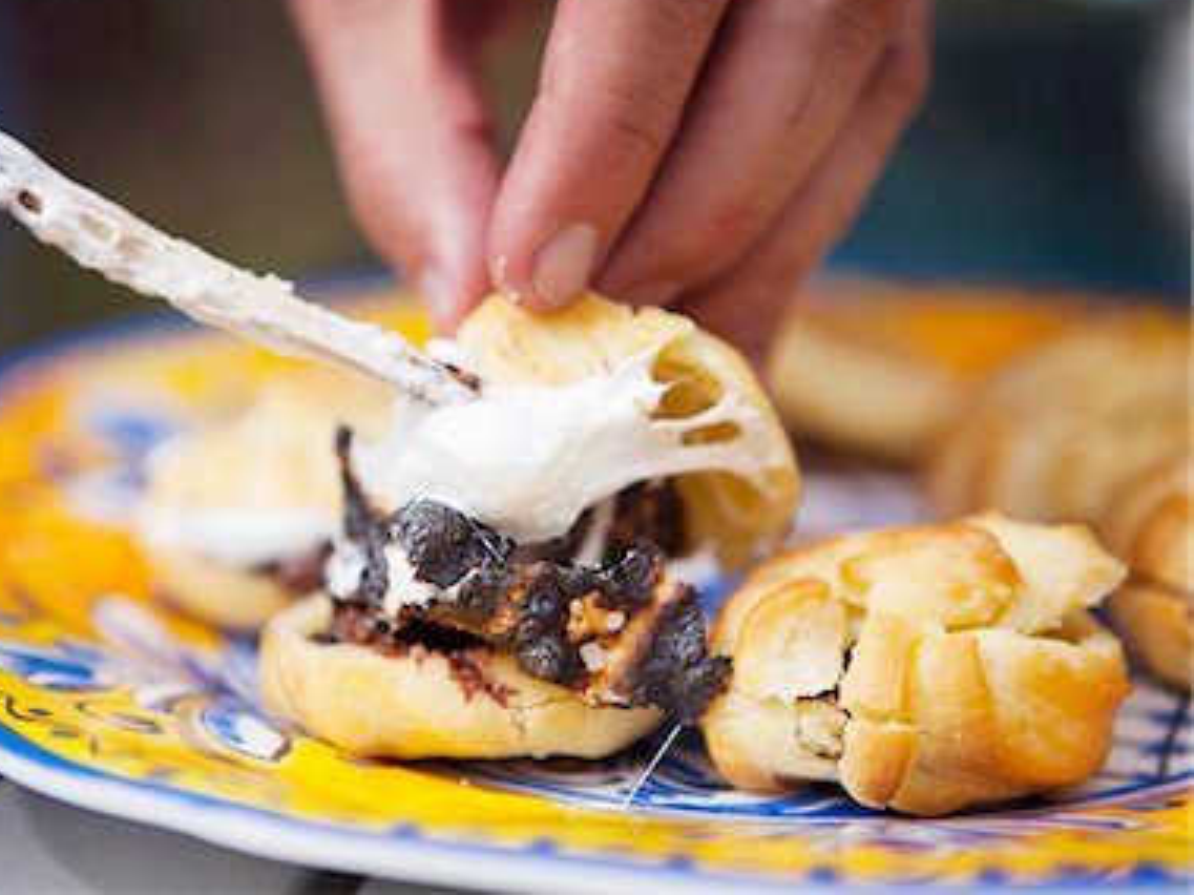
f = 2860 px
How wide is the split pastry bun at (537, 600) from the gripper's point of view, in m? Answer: 0.047
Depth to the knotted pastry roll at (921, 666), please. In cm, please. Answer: 30.4
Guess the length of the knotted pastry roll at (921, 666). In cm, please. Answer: 4.4
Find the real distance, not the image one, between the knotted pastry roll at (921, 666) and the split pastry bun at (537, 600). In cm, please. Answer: 4.2
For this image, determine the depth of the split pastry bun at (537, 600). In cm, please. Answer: 31.0
